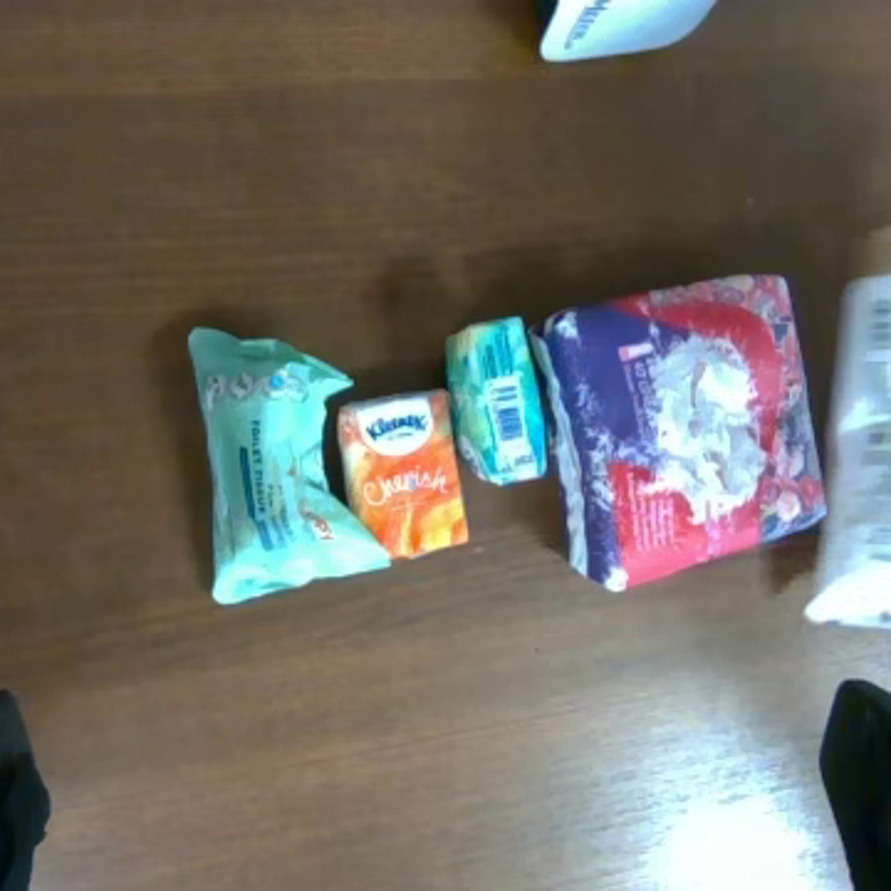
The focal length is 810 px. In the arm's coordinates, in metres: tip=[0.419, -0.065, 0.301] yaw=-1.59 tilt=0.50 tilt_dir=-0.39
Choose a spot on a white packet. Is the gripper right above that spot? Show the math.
White packet: at (889, 471)
Where the gripper would land: (310, 525)
Offset right in the image ≈ 0.300 m
Offset up in the image ≈ 0.028 m
Image right, in the arm's axes = (cos(yaw), sin(yaw)) = (cos(-1.59), sin(-1.59)) = (-0.019, -1.000)
Image up, in the arm's axes = (-sin(yaw), cos(yaw)) = (1.000, -0.019)
Move = offset right × image right + offset up × image up = 0.300 × (-0.019, -1.000) + 0.028 × (1.000, -0.019) = (0.022, -0.301) m
New position = tip + move = (0.419, -0.065) + (0.022, -0.301) = (0.441, -0.366) m
Distance to move = √(0.022² + (-0.301)²) = 0.302 m
Lined up (within 0.02 m)? 0.302 ≥ 0.02, so no
